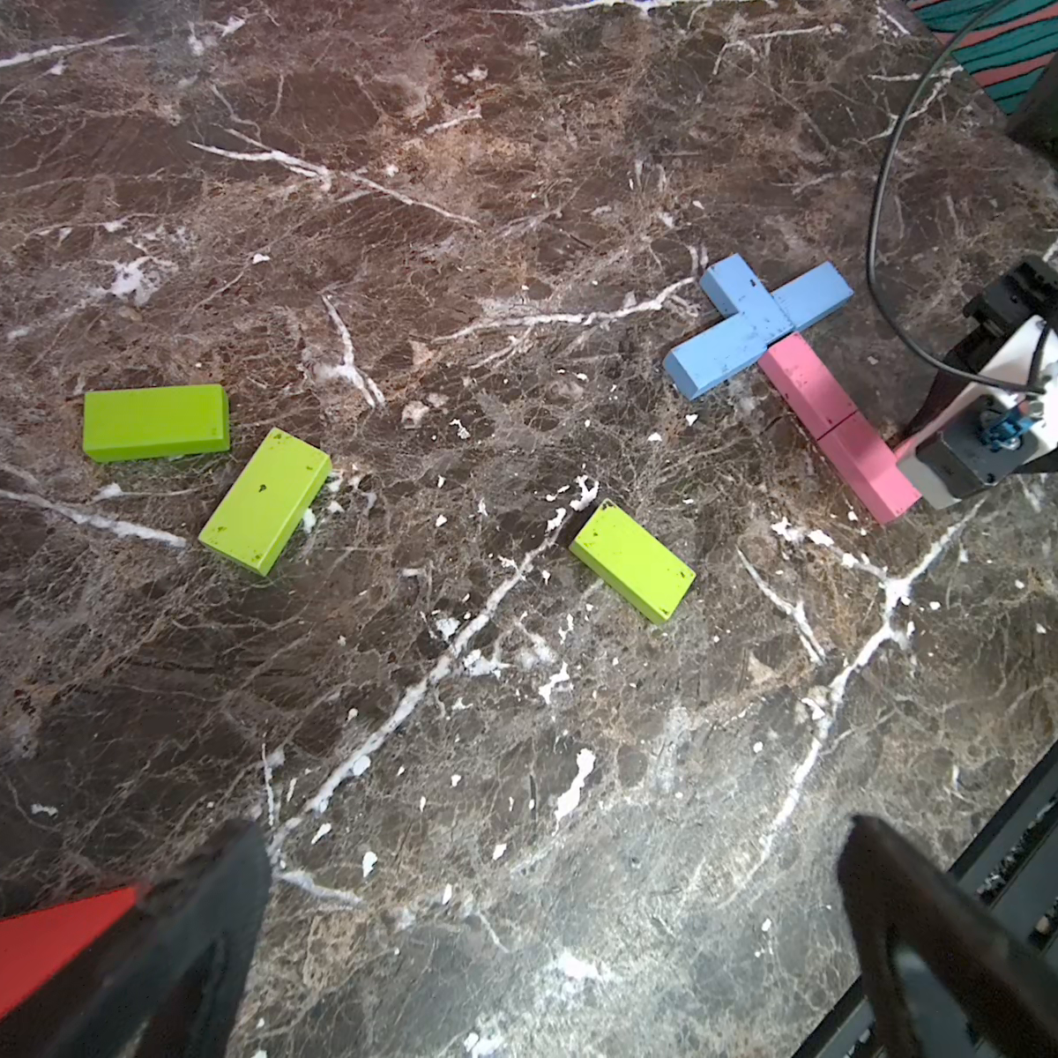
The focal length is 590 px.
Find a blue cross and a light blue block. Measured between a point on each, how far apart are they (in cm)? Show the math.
Blue cross: pixel (763, 317), depth ≈ 37.9 cm
Light blue block: pixel (815, 292), depth ≈ 39.8 cm
Offset in the image plane ≈ 4.8 cm
Depth offset = 39.8 − 37.9 = 1.9 cm
Total distance = √(offset in the image plane² + depth offset²) = √(4.8² + 1.9²) = 5.2 cm
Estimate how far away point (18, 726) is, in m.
0.24
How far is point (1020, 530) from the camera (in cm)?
38.2
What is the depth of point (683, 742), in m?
0.29
